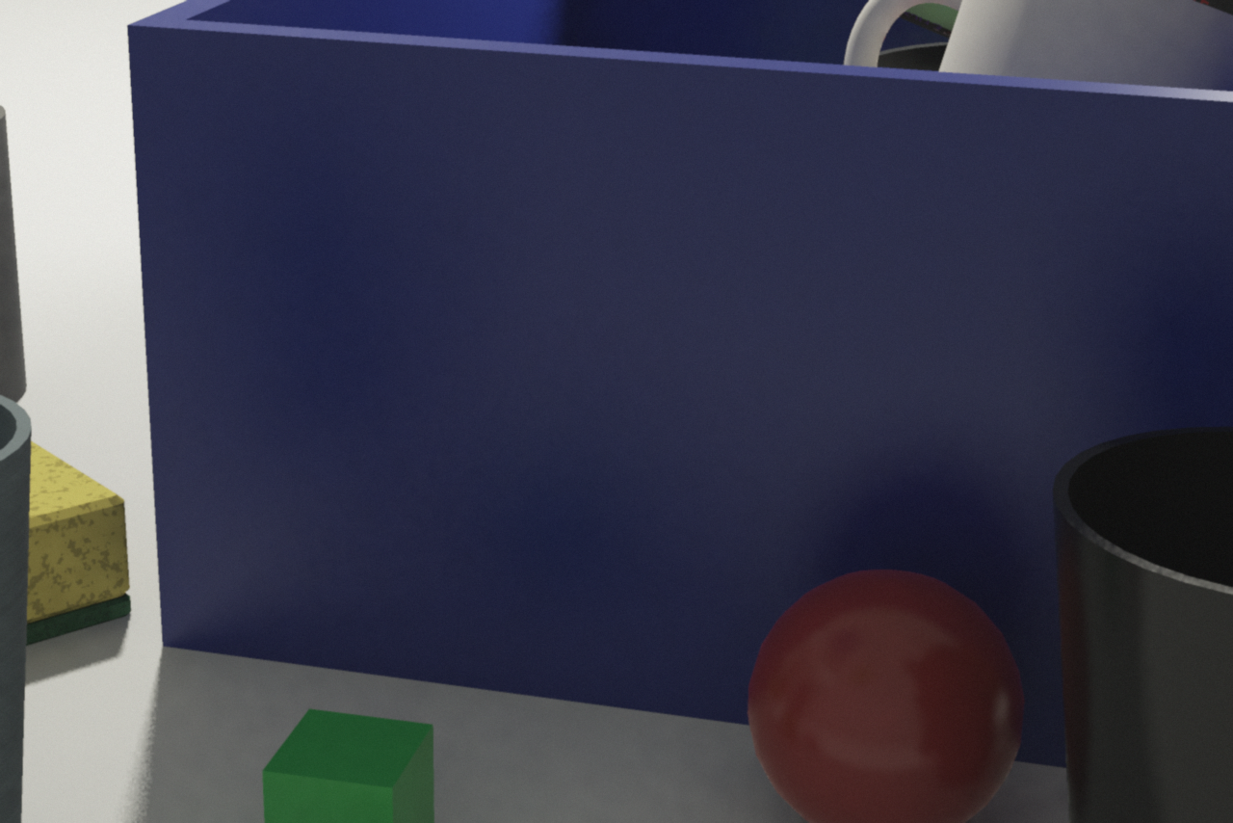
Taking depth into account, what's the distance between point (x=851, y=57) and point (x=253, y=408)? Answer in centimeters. approximately 22.1 centimeters
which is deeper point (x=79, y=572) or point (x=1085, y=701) point (x=79, y=572)
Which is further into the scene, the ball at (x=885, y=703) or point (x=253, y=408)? point (x=253, y=408)
